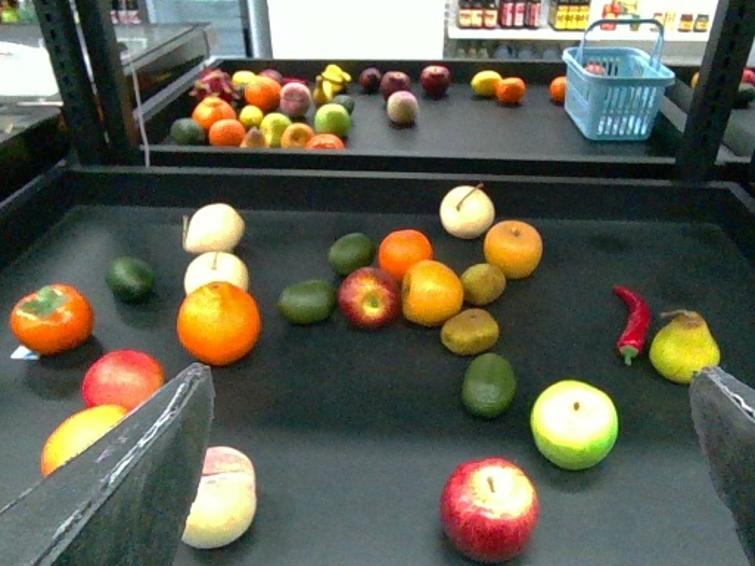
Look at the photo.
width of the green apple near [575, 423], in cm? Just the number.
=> 9
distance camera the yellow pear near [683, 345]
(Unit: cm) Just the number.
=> 68
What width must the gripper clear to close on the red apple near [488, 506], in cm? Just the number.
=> 8
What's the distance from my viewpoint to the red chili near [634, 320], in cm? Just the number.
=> 76
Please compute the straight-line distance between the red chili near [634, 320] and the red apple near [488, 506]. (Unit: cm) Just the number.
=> 38
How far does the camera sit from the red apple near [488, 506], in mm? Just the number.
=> 487
